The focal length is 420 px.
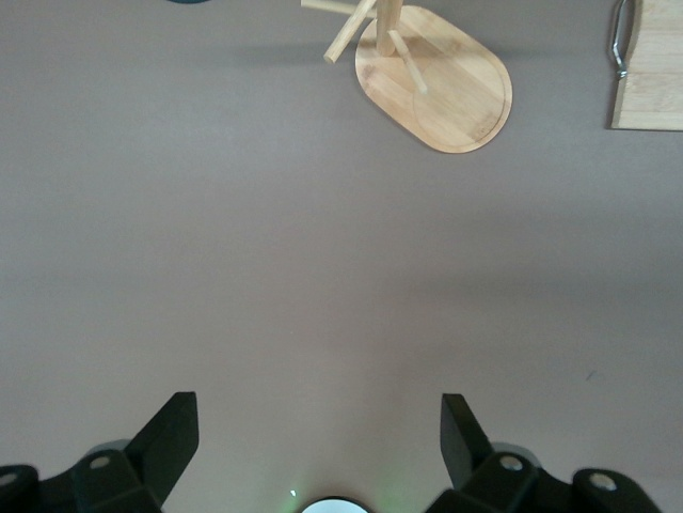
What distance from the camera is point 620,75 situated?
52.4 centimetres

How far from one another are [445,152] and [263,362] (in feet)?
1.375

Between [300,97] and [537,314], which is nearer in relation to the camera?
[300,97]

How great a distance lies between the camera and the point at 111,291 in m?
0.644

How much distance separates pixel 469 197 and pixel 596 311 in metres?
0.256

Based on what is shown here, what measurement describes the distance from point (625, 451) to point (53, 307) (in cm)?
94.0

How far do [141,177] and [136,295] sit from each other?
0.598ft

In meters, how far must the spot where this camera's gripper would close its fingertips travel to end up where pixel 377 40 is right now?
0.459

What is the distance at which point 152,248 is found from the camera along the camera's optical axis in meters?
0.624

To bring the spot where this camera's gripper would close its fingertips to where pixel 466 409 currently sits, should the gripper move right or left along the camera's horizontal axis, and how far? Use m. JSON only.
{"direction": "right", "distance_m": 0.050}

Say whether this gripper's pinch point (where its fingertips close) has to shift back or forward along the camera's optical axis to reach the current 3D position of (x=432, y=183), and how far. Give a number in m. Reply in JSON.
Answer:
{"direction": "forward", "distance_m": 0.413}

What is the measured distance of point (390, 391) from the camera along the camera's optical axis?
0.653m

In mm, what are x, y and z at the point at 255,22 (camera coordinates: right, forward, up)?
(-119, 545, 316)

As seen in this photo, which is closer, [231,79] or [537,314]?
[231,79]

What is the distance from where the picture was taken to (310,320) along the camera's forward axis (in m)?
0.634

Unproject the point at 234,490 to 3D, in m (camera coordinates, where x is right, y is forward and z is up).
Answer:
(-0.192, 0.714, -0.397)

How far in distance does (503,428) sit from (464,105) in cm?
49.3

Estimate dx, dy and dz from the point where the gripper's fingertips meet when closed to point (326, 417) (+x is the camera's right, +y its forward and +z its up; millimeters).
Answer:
(-20, 506, -191)

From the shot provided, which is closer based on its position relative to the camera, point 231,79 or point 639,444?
point 231,79

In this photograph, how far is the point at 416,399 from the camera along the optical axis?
65.3 cm

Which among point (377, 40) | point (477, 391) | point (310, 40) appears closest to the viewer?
point (377, 40)

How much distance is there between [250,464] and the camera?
0.700 metres

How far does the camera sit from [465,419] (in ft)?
0.419

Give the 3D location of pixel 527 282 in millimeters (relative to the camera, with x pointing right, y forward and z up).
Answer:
(266, 601, -31)

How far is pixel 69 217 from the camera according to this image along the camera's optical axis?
2.036ft

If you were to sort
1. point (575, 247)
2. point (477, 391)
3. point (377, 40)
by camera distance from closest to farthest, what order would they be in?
1. point (377, 40)
2. point (575, 247)
3. point (477, 391)

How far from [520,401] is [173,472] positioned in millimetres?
626
